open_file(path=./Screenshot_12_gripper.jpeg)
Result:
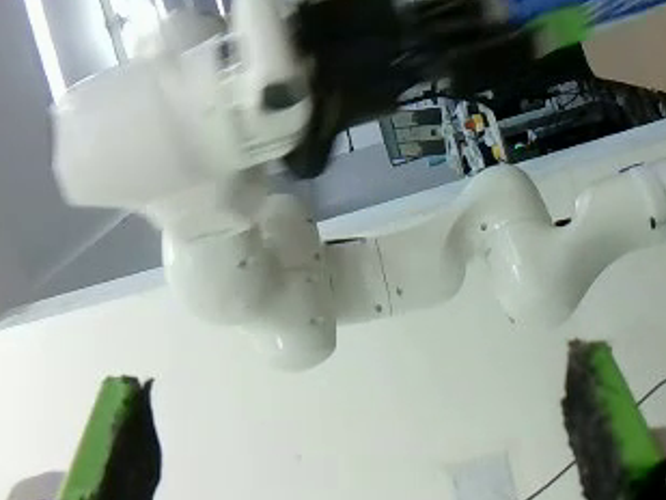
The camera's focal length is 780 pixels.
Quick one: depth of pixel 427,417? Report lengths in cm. 206 cm
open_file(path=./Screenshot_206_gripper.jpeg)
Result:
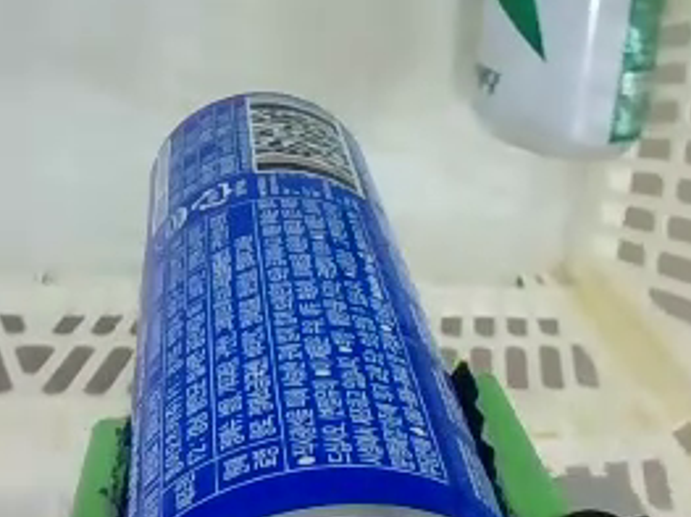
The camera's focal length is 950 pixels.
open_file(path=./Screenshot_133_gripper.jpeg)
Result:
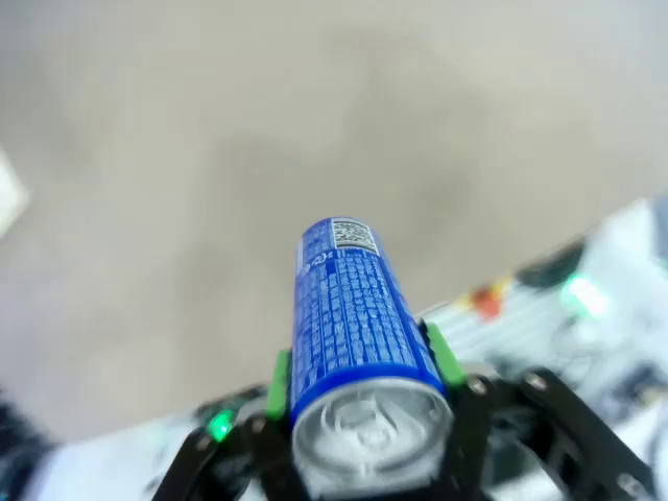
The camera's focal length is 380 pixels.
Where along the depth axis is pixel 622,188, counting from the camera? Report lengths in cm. 34 cm
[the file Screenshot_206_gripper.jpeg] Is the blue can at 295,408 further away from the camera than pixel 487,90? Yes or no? no
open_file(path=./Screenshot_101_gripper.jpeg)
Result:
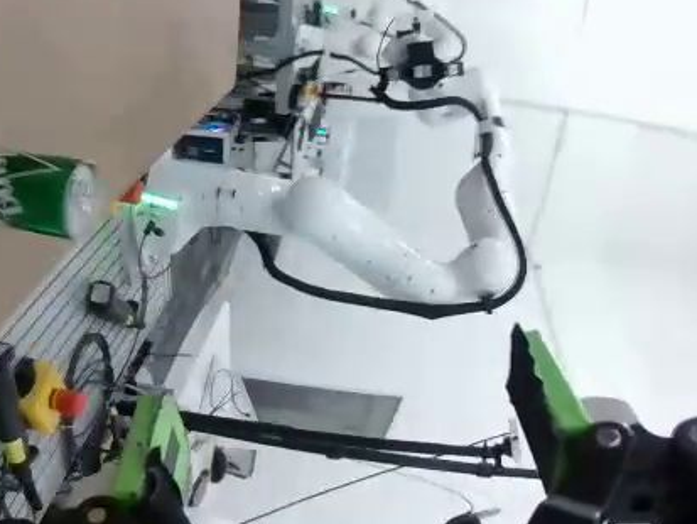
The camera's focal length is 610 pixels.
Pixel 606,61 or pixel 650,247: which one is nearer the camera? pixel 606,61
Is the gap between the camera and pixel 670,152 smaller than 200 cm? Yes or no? no
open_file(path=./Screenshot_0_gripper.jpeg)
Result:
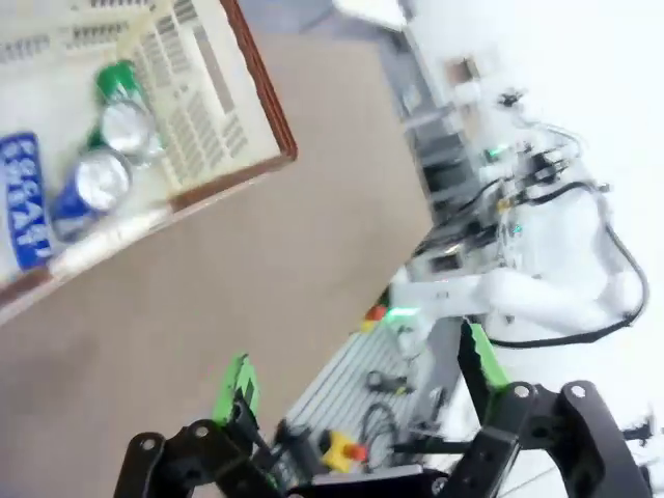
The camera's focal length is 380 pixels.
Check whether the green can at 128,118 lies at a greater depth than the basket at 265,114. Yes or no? no
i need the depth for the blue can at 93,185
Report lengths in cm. 25 cm
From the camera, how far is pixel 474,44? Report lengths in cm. 341 cm
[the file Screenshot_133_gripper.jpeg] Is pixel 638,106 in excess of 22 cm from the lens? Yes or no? yes
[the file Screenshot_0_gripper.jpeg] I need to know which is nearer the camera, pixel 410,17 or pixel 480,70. pixel 480,70
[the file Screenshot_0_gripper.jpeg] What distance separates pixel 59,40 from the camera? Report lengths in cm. 28 cm
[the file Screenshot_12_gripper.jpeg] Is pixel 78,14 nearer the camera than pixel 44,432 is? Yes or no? no
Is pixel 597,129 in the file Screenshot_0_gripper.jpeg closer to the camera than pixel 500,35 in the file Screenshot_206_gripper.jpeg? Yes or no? no
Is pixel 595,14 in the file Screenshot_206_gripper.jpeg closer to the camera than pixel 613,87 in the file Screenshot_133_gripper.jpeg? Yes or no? yes
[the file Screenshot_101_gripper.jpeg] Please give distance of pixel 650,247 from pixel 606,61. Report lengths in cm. 164 cm
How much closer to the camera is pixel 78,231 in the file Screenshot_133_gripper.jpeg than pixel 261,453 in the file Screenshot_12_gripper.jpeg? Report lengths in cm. 175 cm
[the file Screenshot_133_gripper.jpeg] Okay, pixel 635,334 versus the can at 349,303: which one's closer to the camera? the can at 349,303
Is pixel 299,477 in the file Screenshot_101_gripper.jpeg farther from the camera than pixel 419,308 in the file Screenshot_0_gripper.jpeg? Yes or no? yes
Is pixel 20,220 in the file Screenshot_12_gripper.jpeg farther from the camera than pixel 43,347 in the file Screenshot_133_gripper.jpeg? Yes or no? yes
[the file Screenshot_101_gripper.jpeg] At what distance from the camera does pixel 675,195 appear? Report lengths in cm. 440 cm
